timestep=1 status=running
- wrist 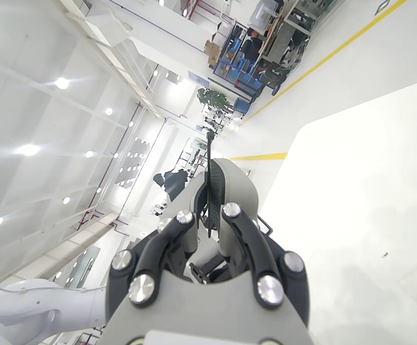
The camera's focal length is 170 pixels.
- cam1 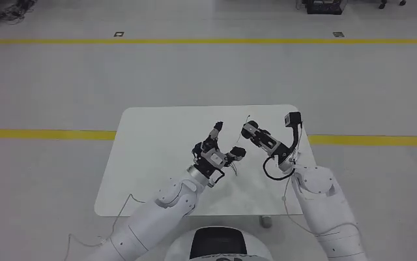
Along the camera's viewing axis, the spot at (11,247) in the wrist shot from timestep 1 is 4.6 m out.
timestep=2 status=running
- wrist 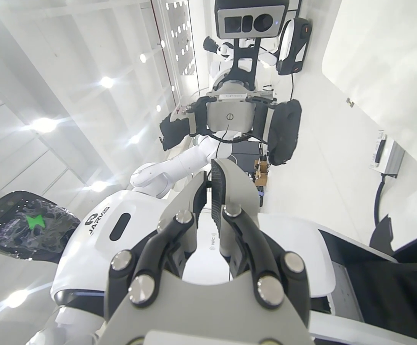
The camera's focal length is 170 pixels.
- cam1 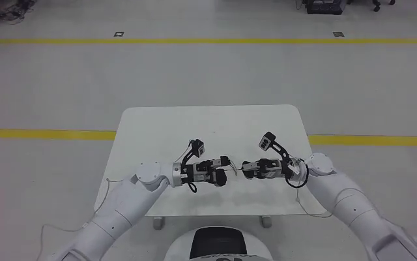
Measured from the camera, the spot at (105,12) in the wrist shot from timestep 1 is 3.9 m away.
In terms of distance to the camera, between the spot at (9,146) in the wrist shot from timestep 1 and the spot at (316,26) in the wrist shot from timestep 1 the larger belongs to the spot at (9,146) in the wrist shot from timestep 1.
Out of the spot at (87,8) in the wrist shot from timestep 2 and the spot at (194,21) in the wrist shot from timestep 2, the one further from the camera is the spot at (194,21) in the wrist shot from timestep 2.
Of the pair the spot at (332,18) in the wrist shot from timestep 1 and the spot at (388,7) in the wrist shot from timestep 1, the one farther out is the spot at (332,18) in the wrist shot from timestep 1.
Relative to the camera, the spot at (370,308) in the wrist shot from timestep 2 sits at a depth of 0.5 m.
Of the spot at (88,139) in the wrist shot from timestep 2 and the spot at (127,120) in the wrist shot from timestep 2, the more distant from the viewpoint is the spot at (127,120) in the wrist shot from timestep 2.
